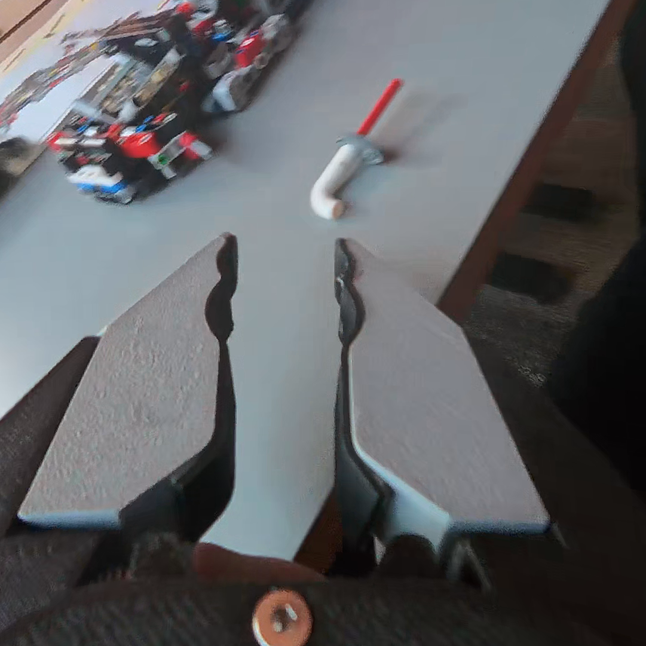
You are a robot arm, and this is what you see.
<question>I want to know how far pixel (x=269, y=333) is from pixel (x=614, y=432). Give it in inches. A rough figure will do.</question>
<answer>7 in</answer>
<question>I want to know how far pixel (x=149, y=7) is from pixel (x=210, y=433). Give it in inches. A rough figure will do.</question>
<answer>17 in</answer>
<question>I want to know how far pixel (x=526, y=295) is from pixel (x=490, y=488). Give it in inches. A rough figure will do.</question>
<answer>36 in</answer>
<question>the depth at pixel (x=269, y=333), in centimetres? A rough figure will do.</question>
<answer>17 cm</answer>
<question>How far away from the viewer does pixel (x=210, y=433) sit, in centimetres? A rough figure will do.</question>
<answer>8 cm</answer>
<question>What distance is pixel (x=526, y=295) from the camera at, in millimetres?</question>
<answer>904 mm</answer>
